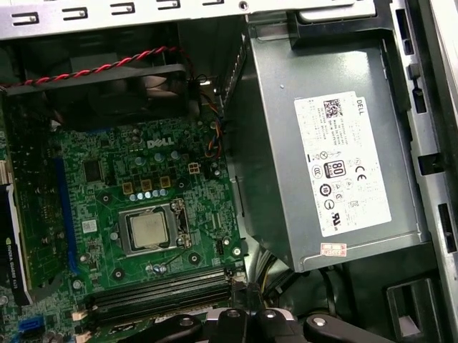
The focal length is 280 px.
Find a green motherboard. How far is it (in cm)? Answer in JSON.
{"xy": [144, 214], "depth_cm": 27.6}
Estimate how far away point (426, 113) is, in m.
0.155
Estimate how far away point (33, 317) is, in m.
0.262
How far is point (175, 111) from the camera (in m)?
0.235
